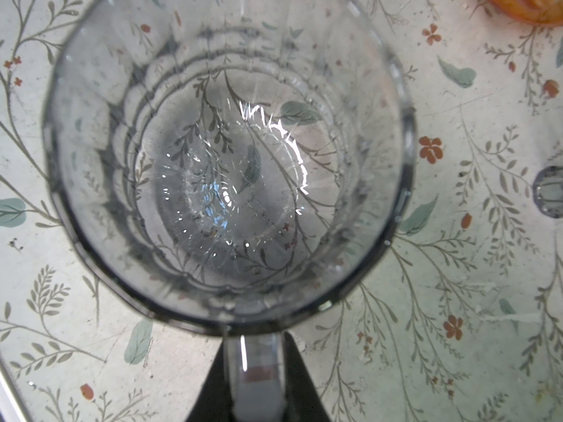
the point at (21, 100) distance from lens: 12 centimeters
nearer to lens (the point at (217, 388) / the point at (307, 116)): The point at (217, 388)
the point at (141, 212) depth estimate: 13 centimeters
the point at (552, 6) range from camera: 15 centimeters
